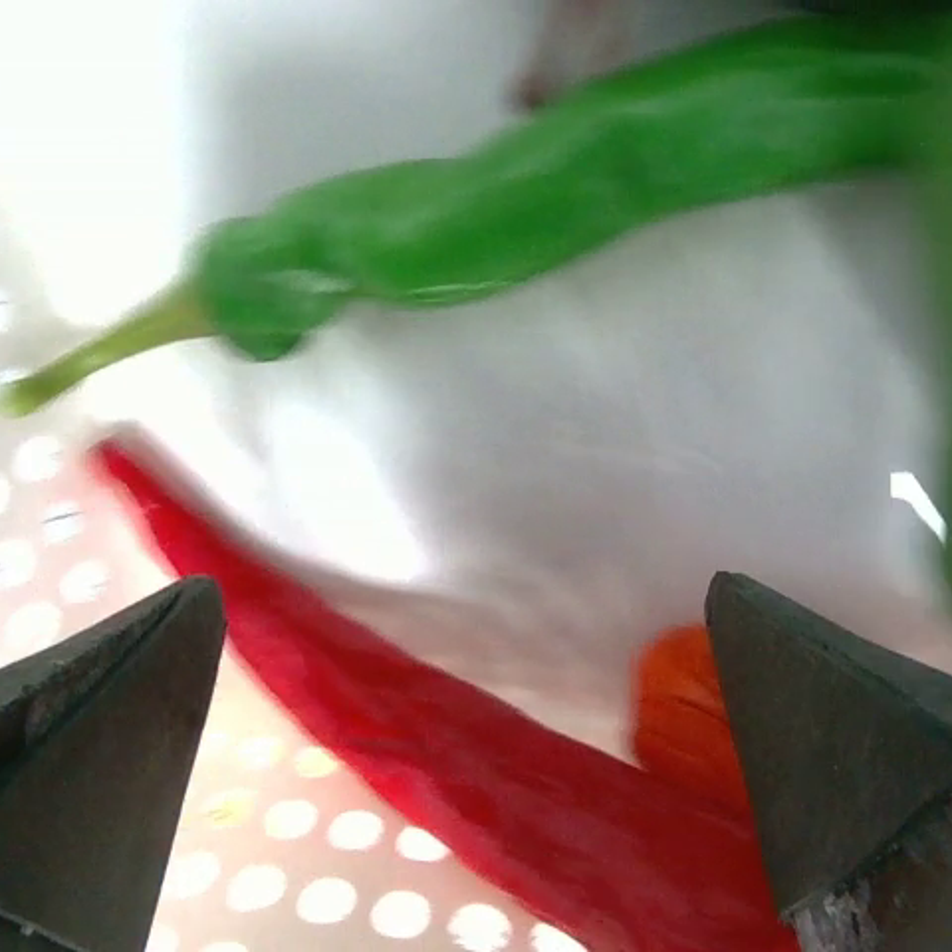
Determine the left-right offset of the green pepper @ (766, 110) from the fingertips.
38 millimeters to the right

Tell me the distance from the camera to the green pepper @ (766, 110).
106 millimeters

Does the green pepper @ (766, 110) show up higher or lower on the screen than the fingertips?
higher

